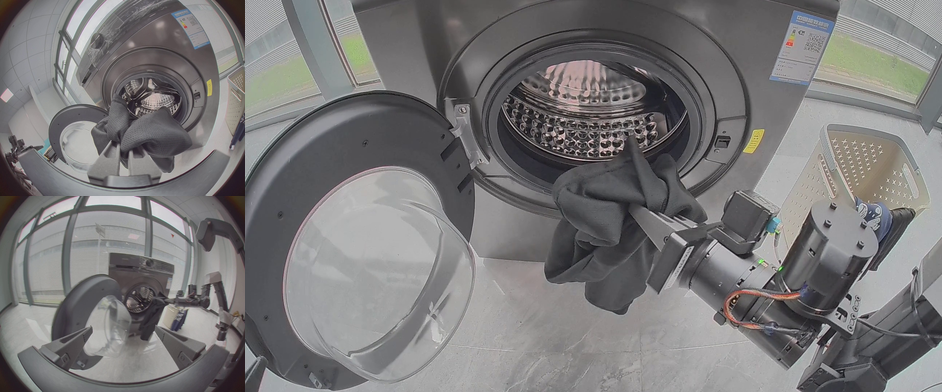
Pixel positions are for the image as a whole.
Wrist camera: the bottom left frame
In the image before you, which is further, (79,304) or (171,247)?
(171,247)

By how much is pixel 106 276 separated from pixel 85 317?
15.9cm

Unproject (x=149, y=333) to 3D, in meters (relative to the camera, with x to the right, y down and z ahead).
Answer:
(0.237, 0.341, 0.497)

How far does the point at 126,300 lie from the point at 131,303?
14.90 inches

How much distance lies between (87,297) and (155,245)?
155.6 centimetres

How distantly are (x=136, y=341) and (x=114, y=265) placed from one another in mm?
799

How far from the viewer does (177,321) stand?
0.66m

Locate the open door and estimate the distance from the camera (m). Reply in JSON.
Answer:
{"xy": [81, 305], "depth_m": 0.143}

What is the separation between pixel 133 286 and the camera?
0.50 m

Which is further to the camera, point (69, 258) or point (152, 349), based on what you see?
point (69, 258)

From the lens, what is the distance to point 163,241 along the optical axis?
41.75 inches

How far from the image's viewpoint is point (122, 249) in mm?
1060

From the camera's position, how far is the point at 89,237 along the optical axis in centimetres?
86.7

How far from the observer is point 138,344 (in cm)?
60.7

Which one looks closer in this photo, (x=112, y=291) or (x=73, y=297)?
(x=73, y=297)

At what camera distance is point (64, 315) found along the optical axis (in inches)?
4.57

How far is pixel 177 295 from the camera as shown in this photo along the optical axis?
31.7 cm

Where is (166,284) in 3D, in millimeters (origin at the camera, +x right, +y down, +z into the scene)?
(405, -88, 535)
